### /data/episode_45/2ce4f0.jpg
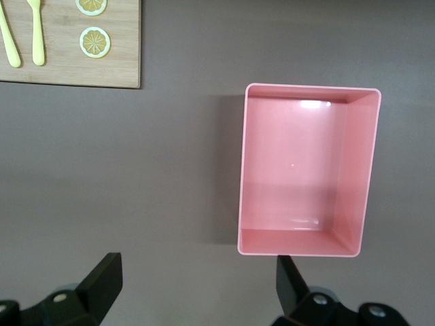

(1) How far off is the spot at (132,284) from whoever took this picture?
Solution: Depth: 62.0cm.
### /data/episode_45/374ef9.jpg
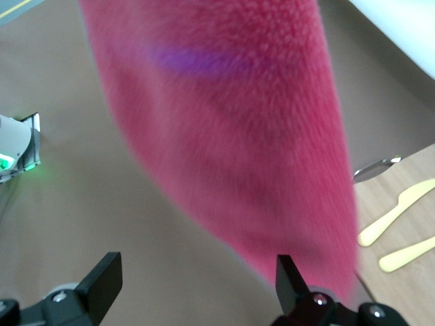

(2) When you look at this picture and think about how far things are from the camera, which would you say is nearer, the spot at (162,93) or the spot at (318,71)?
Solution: The spot at (318,71) is in front.
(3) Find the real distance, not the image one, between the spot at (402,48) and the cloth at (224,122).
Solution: It comes to 61.7cm.
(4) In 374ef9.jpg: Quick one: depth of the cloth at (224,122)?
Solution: It's about 14.9cm away.
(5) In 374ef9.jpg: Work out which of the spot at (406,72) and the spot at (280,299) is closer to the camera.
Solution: The closer one is the spot at (280,299).
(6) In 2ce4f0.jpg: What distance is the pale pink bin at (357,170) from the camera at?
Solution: Approximately 52.2cm.
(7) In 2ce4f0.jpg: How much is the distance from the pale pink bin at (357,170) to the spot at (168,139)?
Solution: ~39.2cm
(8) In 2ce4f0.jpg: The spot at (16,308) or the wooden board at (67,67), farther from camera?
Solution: The wooden board at (67,67) is the more distant one.
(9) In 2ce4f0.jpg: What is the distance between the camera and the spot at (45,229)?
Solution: Estimated at 59.4cm.
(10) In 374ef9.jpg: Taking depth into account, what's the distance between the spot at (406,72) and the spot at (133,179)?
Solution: Close to 63.6cm.
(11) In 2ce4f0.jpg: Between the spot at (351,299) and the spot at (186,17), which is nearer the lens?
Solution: The spot at (186,17).
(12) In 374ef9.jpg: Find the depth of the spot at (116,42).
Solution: About 14.1cm.
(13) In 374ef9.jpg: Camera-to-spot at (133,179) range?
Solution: Somewhere near 61.6cm.
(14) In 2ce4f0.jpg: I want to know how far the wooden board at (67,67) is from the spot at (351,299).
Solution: 82.5cm
